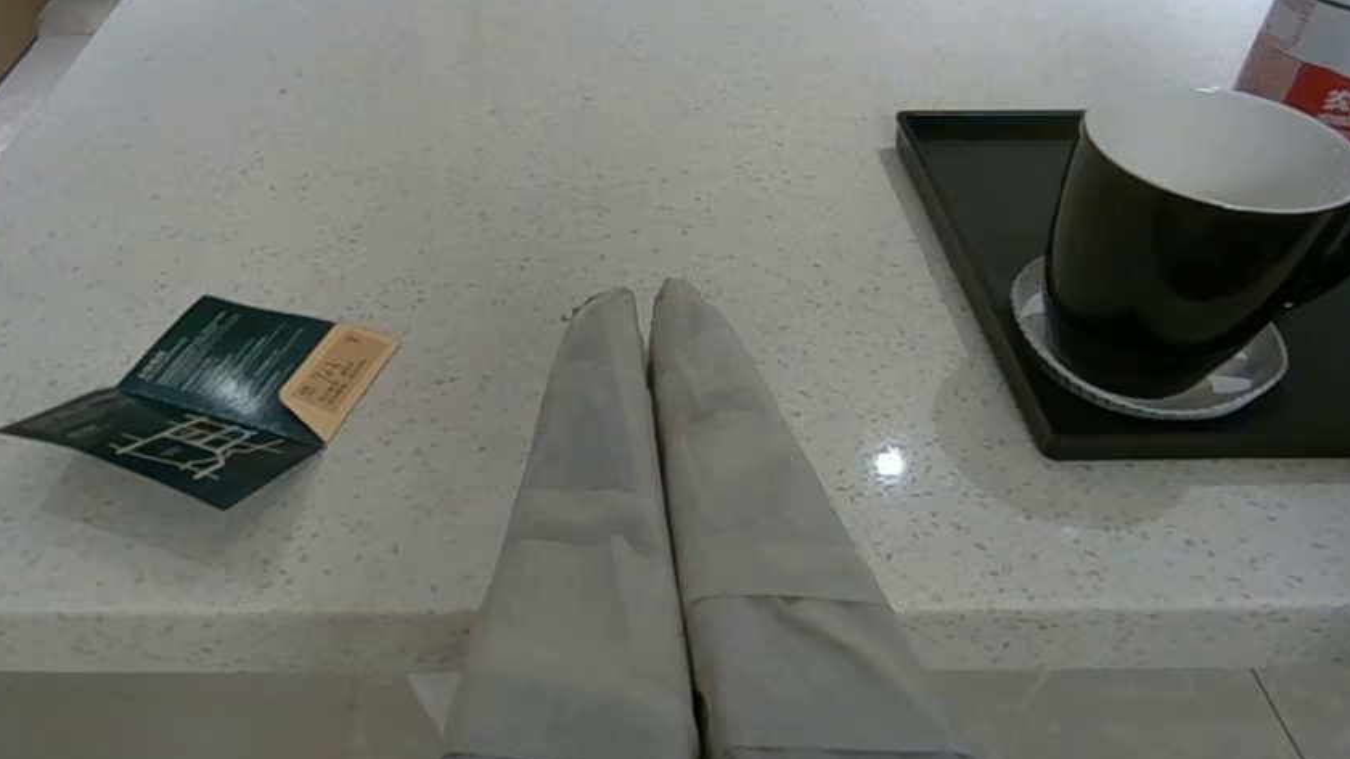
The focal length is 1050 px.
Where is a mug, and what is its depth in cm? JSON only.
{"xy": [1222, 211], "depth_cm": 33.5}
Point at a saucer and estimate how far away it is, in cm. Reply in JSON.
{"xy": [1243, 380], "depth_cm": 40.3}
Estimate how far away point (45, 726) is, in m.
0.45
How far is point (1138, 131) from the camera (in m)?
0.39
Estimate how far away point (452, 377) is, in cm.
43.0
